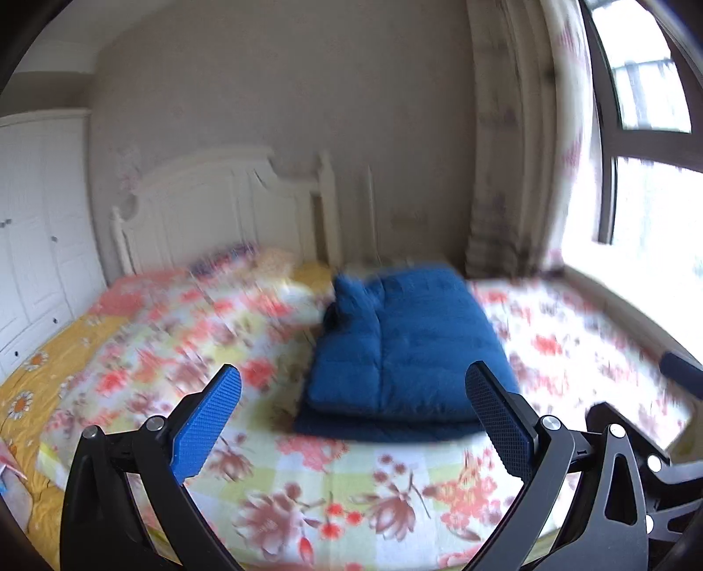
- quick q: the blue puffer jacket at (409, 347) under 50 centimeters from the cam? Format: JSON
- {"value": true}
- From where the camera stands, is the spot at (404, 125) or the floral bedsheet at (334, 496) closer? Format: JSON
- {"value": "floral bedsheet at (334, 496)"}
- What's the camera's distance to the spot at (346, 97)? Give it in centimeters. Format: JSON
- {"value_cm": 109.1}
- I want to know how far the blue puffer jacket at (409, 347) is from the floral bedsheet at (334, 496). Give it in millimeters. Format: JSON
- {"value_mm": 196}
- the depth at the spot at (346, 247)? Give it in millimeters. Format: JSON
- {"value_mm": 1401}
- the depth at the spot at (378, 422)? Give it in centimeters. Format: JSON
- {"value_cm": 28.6}
